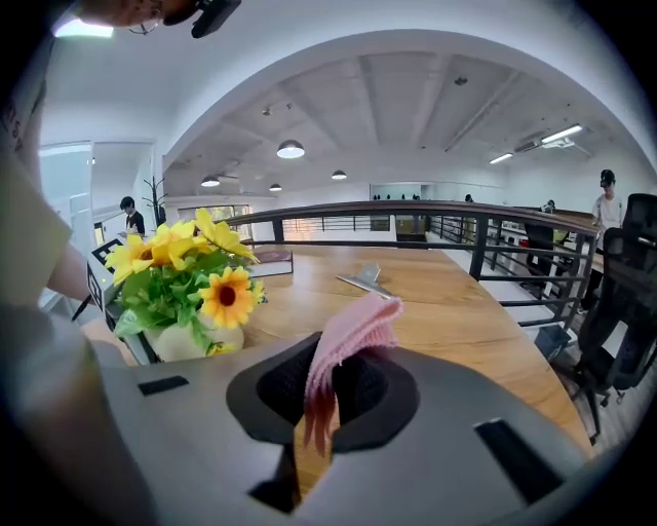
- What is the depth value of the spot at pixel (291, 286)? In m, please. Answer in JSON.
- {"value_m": 0.405}
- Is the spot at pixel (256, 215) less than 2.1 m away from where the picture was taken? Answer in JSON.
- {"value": true}
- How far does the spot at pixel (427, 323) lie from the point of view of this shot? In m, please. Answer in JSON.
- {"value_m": 0.229}
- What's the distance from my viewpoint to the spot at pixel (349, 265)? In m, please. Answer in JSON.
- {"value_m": 0.531}
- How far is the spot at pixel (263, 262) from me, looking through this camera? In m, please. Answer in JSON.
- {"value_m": 0.465}
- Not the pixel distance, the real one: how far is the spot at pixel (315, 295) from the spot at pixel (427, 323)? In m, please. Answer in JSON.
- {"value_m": 0.237}
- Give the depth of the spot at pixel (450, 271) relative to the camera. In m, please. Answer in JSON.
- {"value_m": 0.415}
